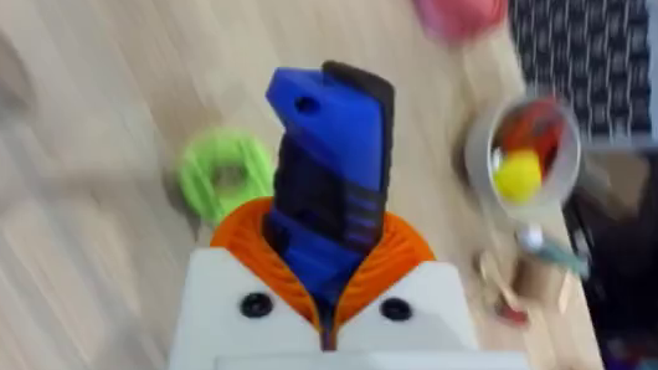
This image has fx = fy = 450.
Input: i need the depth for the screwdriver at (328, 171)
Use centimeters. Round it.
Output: 14
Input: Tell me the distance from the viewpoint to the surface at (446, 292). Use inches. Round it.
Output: 5
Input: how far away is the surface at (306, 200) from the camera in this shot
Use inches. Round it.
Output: 6
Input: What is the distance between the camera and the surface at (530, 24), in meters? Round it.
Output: 1.38
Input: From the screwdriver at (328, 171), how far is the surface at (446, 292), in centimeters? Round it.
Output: 5
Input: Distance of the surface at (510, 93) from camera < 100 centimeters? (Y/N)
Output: Y
